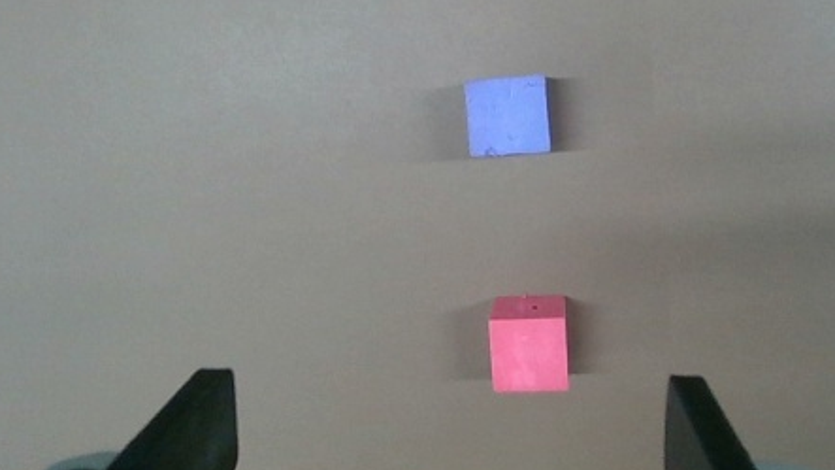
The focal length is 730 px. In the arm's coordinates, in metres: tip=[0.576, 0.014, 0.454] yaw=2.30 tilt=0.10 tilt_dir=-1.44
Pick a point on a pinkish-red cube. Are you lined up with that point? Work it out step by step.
Pinkish-red cube: pixel (530, 346)
Going straight down, the gripper lands at: (531, 195)
Offset right in the picture ≈ -0.002 m
Offset up in the picture ≈ -0.113 m
Picture right, in the arm's axes = (cos(yaw), sin(yaw)) = (cos(2.30), sin(2.30)) = (-0.666, 0.746)
Picture up, in the arm's axes = (-sin(yaw), cos(yaw)) = (-0.746, -0.666)
Move = offset right × picture right + offset up × picture up = -0.002 × (-0.666, 0.746) + (-0.113) × (-0.746, -0.666) = (0.086, 0.074) m
New position = tip + move = (0.576, 0.014) + (0.086, 0.074) = (0.662, 0.088) m
Length of the move = √(0.086² + 0.074²) = 0.113 m
Lined up (within 0.02 m)? 0.113 ≥ 0.02, so no
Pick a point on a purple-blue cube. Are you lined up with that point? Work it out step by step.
Purple-blue cube: pixel (507, 119)
Going straight down, the gripper lands at: (531, 195)
Offset right in the picture ≈ -0.015 m
Offset up in the picture ≈ 0.064 m
Picture right, in the arm's axes = (cos(yaw), sin(yaw)) = (cos(2.30), sin(2.30)) = (-0.666, 0.746)
Picture up, in the arm's axes = (-sin(yaw), cos(yaw)) = (-0.746, -0.666)
Move = offset right × picture right + offset up × picture up = -0.015 × (-0.666, 0.746) + 0.064 × (-0.746, -0.666) = (-0.038, -0.054) m
New position = tip + move = (0.576, 0.014) + (-0.038, -0.054) = (0.538, -0.040) m
Length of the move = √((-0.038)² + (-0.054)²) = 0.066 m
Lined up (within 0.02 m)? 0.066 ≥ 0.02, so no
